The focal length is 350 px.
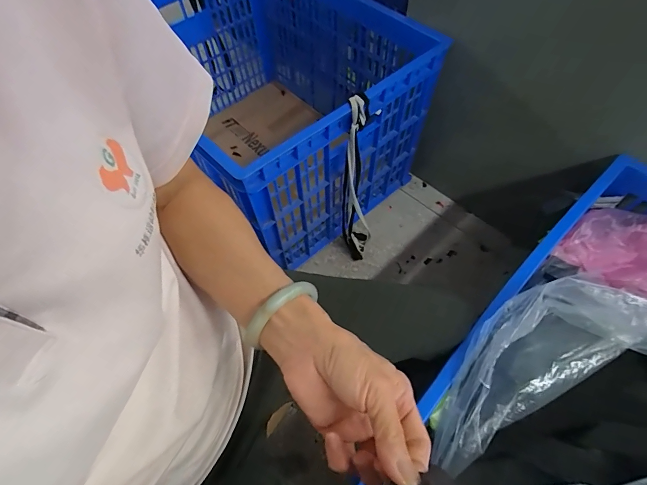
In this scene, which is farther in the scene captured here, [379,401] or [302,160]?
[302,160]

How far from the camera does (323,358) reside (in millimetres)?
242

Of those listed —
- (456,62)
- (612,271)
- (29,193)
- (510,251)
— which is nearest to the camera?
(29,193)

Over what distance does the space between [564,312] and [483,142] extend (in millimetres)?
613

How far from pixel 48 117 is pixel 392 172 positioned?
1.05 metres

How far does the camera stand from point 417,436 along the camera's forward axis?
244mm

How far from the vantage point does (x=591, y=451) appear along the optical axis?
1.633 ft

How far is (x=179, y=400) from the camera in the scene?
0.888 feet

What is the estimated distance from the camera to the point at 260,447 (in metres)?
0.42

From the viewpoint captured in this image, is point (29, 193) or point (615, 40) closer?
point (29, 193)

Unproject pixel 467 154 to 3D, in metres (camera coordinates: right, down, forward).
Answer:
(0.441, -0.271, 1.078)

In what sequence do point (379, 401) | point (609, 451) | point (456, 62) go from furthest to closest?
1. point (456, 62)
2. point (609, 451)
3. point (379, 401)

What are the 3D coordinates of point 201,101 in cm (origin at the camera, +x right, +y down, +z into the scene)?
(-10.1, -11.6, 28.8)

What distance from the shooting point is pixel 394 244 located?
111.2cm

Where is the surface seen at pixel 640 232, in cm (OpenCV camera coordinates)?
(64.9, -2.1, 72.2)

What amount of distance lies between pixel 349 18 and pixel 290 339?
103.6 centimetres

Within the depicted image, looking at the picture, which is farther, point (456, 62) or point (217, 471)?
point (456, 62)

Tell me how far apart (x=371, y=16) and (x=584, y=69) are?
0.55m

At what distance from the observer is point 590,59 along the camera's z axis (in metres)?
0.81

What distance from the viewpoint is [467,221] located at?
45.46 inches

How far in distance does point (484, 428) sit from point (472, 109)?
790mm

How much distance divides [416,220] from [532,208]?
1.072ft

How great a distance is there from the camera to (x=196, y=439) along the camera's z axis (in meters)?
0.31
